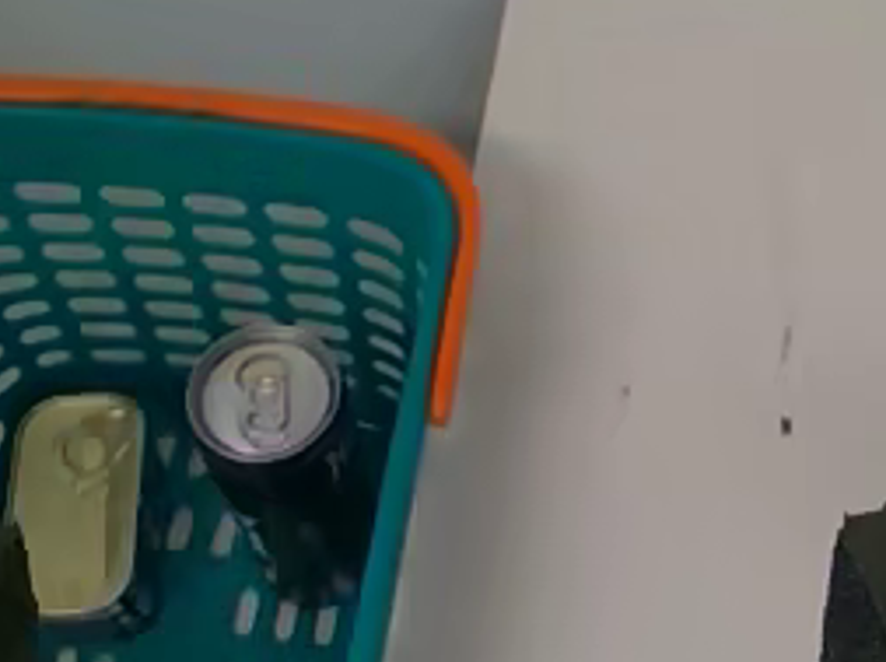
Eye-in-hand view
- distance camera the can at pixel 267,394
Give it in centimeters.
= 48.0
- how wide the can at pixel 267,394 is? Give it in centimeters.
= 4.9
